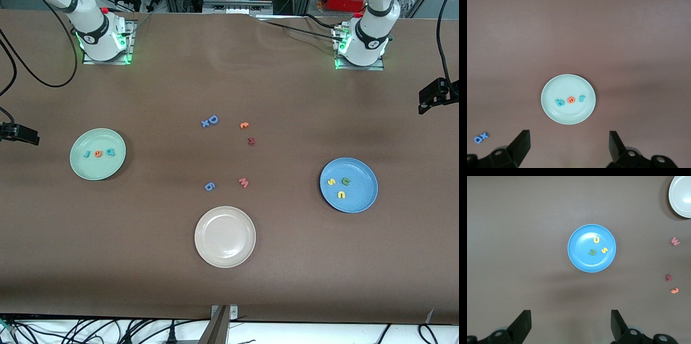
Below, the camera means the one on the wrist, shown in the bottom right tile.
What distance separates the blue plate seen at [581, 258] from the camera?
approx. 22.6 in
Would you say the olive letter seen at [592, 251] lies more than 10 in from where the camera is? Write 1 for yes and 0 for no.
1
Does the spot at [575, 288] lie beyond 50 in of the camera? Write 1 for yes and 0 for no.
0
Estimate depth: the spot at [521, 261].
approx. 23.0 in
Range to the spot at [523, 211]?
approx. 21.8 in
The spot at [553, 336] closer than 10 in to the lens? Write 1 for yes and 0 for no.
0
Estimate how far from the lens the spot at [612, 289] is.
approx. 23.9 in
